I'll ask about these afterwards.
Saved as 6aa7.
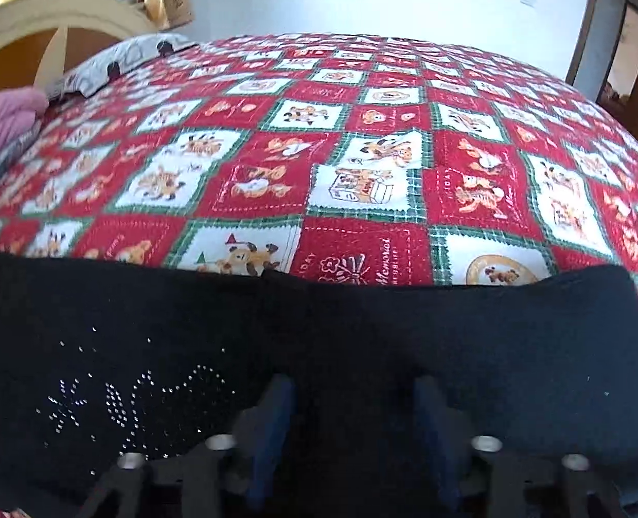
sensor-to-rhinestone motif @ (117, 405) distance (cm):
11.3
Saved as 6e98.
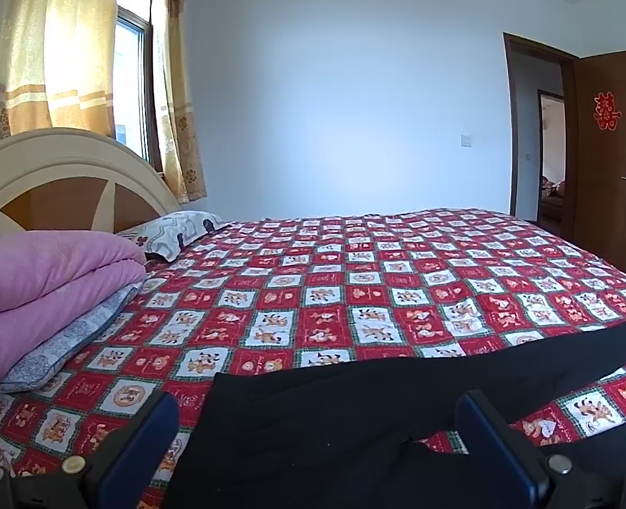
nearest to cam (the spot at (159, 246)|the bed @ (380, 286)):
bed @ (380, 286)
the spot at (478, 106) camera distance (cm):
216.4
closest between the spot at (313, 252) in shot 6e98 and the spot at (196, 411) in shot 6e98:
spot at (196, 411) in shot 6e98
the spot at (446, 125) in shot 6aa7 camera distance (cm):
29.8
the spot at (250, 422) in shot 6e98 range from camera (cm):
33.9
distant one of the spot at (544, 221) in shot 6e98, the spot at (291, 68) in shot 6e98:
spot at (544, 221) in shot 6e98
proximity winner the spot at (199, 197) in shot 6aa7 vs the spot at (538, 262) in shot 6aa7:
spot at (538, 262) in shot 6aa7
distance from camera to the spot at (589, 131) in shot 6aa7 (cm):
39.3
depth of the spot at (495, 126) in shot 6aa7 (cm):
30.8
